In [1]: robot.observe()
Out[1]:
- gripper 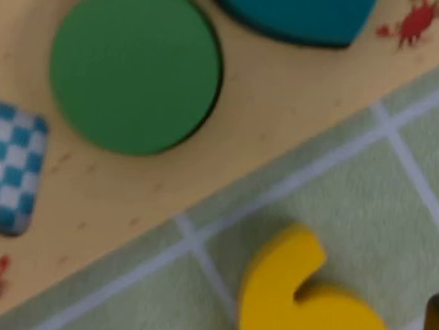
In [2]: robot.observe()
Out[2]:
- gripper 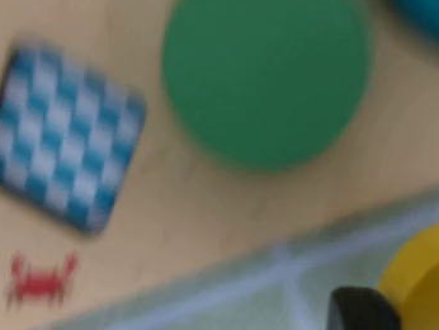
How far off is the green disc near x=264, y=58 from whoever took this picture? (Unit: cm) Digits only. 12.2
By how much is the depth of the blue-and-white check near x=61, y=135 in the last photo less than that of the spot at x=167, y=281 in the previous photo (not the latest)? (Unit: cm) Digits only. 3.0
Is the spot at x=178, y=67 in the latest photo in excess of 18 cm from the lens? no
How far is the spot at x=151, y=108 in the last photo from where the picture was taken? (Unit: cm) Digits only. 13.1
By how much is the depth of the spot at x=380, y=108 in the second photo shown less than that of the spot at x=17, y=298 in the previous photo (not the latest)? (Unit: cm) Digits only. 2.5
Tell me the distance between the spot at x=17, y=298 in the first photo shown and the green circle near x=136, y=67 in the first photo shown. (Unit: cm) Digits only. 5.3
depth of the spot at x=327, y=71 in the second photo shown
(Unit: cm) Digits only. 12.3
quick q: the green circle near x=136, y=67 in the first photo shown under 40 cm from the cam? yes
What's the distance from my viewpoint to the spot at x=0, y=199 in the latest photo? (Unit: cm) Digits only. 13.4
